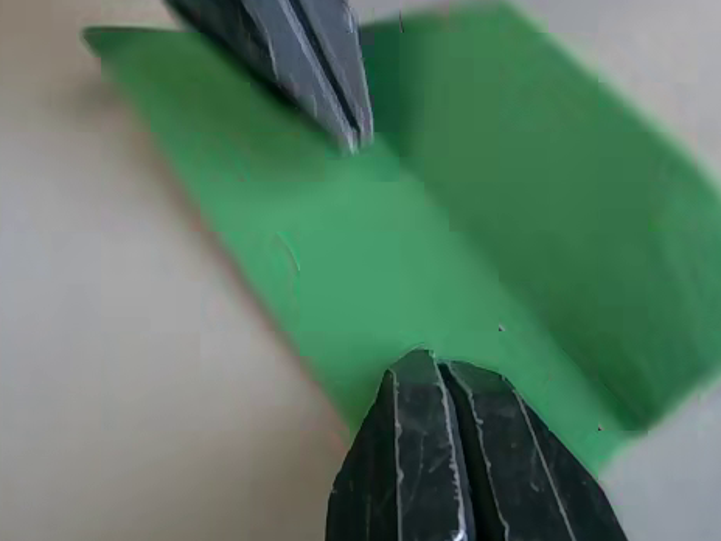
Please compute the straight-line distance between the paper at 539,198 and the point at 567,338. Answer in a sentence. The segment joining the paper at 539,198 and the point at 567,338 has a length of 2.6 centimeters.
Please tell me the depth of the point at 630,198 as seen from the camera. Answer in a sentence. The point at 630,198 has a depth from the camera of 10.2 centimeters.
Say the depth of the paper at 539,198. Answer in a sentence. The depth of the paper at 539,198 is 10.9 centimeters.
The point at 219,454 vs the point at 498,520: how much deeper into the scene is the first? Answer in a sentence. The front-to-back separation from the point at 498,520 back to the point at 219,454 is 4.0 centimeters.
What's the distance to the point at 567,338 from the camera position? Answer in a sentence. From the viewpoint of this photo, the point at 567,338 is 9.9 centimeters away.
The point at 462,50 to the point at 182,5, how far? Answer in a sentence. In the real scene, the point at 462,50 and the point at 182,5 are separated by 5.4 centimeters, point to point.
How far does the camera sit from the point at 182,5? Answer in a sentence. From the lens, the point at 182,5 is about 11.7 centimeters away.
